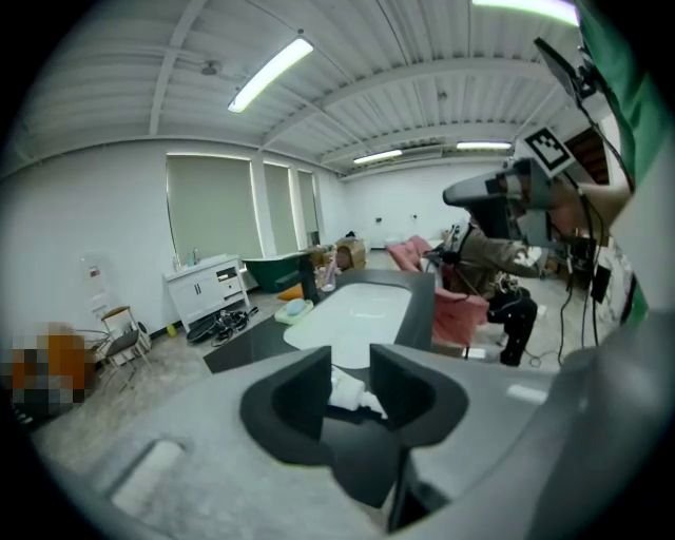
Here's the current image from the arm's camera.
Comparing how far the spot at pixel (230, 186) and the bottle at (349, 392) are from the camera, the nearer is the bottle at (349, 392).
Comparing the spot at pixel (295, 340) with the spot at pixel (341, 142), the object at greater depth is the spot at pixel (341, 142).
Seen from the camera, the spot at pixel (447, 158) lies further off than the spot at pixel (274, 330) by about 2.62 metres.
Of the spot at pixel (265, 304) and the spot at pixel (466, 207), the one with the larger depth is the spot at pixel (265, 304).
